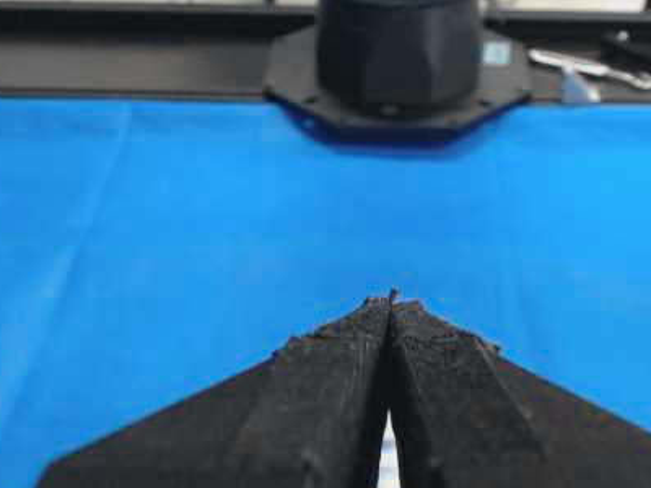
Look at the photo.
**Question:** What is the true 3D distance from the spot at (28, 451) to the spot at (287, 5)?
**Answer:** That's roughly 0.885m.

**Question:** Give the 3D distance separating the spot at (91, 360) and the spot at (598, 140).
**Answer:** Close to 0.680m.

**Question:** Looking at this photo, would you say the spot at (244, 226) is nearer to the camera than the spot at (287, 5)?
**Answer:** yes

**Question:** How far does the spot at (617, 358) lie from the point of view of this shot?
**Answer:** 0.151m.

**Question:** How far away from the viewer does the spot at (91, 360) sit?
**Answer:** Somewhere near 0.132m.

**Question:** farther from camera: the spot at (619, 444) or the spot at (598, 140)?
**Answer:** The spot at (598, 140), it's more distant.

